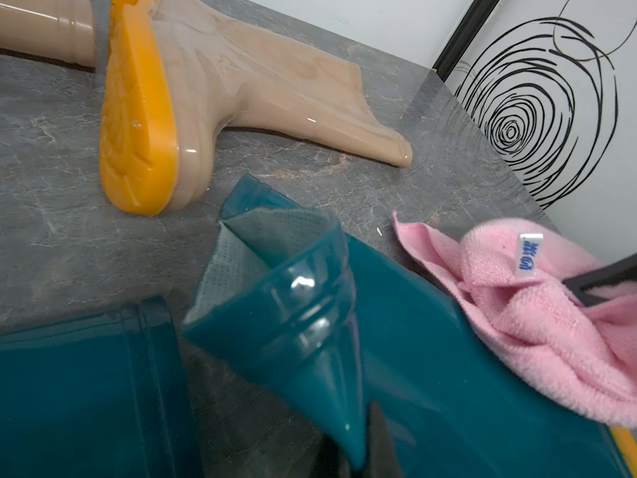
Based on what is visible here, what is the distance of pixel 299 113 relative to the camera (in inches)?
11.61

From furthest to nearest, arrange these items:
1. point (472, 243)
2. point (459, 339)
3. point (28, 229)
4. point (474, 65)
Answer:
1. point (474, 65)
2. point (472, 243)
3. point (459, 339)
4. point (28, 229)

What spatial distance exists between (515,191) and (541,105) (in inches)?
7.13

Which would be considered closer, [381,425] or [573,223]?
[381,425]

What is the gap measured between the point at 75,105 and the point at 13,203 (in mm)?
86

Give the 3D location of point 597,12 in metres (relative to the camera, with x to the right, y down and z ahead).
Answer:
(0.424, -0.323, 0.444)

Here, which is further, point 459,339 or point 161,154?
point 459,339

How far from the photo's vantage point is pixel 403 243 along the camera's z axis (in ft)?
0.936

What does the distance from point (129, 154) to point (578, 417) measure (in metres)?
0.290

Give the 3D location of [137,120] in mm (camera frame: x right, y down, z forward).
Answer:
(-80, -50, 158)

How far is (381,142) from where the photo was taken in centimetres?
34.3

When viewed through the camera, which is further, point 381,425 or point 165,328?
point 165,328

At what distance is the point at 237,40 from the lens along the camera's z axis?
0.298 meters

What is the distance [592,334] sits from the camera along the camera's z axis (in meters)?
0.182

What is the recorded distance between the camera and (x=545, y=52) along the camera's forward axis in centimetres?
51.2

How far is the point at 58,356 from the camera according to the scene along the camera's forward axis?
140 mm

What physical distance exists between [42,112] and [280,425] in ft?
0.775

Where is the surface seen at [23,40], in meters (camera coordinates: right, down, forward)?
(-0.189, -0.121, 0.235)

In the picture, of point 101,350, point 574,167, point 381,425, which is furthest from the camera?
point 574,167

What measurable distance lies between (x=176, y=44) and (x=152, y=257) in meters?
0.112

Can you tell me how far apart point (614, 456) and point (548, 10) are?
2.029ft

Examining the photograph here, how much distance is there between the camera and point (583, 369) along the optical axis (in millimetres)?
177

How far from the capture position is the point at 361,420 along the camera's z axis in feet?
0.248
